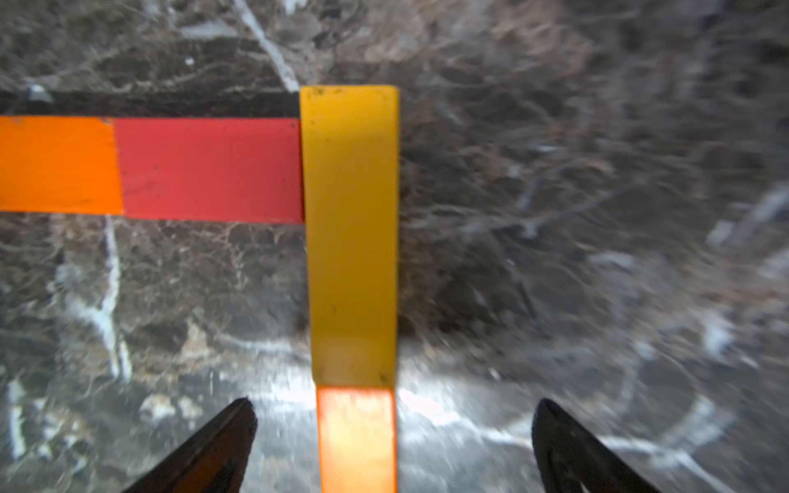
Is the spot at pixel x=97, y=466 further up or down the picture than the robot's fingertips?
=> Down
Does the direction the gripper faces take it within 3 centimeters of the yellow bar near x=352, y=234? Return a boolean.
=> False
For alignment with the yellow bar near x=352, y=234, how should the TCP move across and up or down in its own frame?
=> Left by 1.3 centimeters / up by 5.3 centimeters
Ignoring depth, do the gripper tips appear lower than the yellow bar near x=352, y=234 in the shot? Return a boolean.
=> True
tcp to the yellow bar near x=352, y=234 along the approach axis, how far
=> 1.9 centimeters
